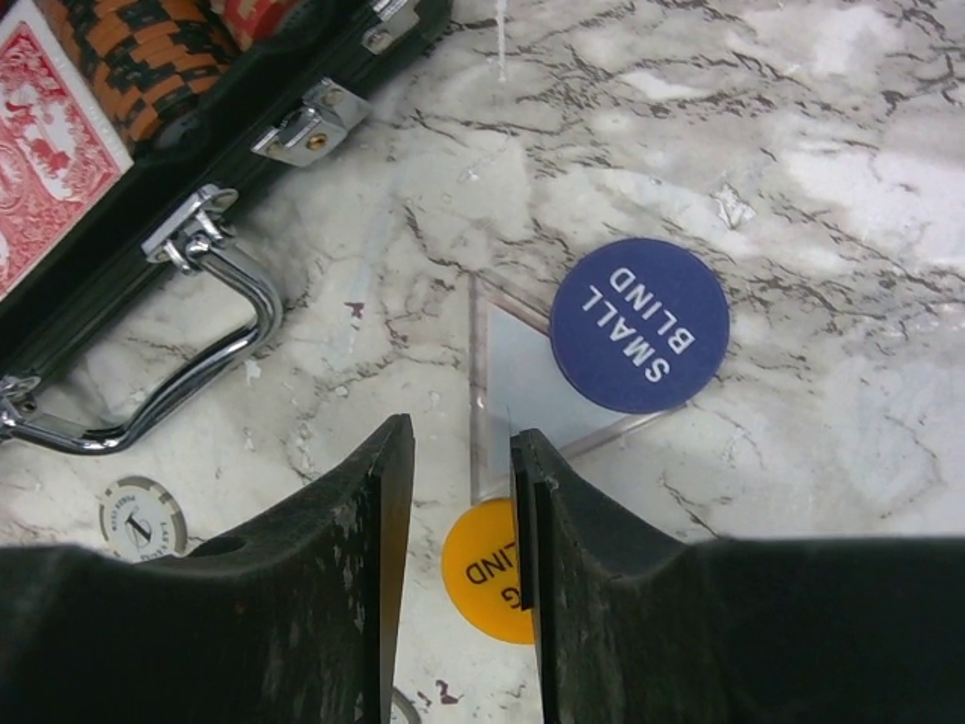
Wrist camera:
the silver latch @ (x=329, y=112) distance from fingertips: 9.3 centimetres
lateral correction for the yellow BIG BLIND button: right: 0.4 centimetres
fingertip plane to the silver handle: 5.3 centimetres
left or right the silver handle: left
